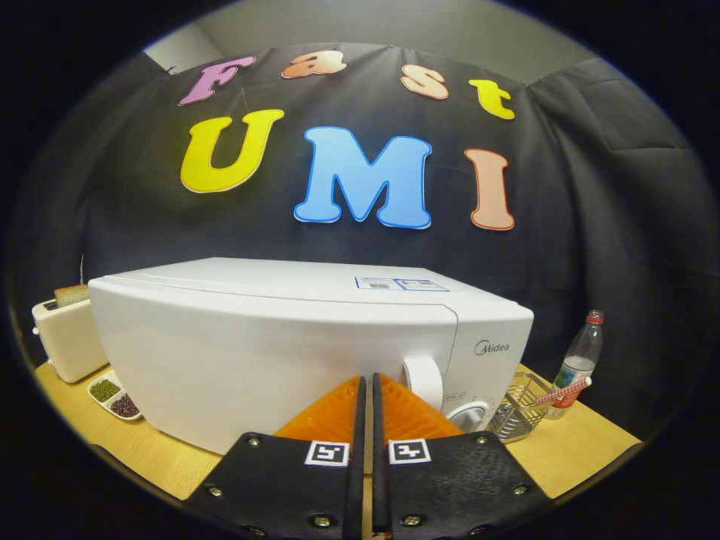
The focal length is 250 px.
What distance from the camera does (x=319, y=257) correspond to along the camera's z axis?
570mm

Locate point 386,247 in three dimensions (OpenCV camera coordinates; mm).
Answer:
(63, -61, 581)

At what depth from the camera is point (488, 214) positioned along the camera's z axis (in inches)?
23.48

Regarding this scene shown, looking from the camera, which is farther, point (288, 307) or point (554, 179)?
point (554, 179)

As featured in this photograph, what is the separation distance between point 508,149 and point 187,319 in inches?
35.55

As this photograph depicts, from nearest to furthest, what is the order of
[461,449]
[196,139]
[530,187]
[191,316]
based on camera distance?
[461,449], [191,316], [196,139], [530,187]

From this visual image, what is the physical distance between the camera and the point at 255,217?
55.3 centimetres

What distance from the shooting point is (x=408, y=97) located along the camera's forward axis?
57.1cm

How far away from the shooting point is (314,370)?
0.140 m

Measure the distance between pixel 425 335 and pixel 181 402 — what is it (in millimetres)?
213

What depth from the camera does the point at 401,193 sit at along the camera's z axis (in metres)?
0.576

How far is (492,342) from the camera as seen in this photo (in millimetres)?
147

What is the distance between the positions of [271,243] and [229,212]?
5.98 inches

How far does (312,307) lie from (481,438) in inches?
4.72

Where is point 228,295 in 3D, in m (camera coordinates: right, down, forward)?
(-0.089, 0.019, 0.149)

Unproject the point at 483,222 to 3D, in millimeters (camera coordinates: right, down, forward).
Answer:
(332, -151, 596)

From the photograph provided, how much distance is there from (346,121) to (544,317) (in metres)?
0.878

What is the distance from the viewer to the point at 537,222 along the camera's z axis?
1.962 ft

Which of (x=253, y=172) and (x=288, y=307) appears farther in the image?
(x=253, y=172)

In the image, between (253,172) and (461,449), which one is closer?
(461,449)

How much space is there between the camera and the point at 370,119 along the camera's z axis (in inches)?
22.20

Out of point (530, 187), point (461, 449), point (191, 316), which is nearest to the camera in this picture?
point (461, 449)

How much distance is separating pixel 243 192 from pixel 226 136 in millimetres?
235
